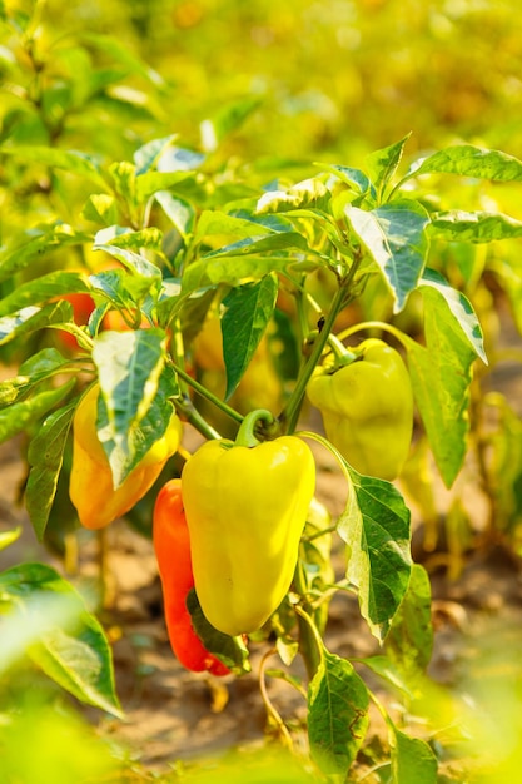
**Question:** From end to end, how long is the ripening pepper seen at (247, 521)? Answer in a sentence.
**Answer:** It's about 11.9 cm long.

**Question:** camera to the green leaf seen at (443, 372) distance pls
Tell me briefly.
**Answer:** Somewhere near 87.4 cm.

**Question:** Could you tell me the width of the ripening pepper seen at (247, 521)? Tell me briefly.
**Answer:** Somewhere near 6.1 cm.

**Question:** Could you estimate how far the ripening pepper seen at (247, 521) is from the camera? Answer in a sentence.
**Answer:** The depth is 78.6 cm.

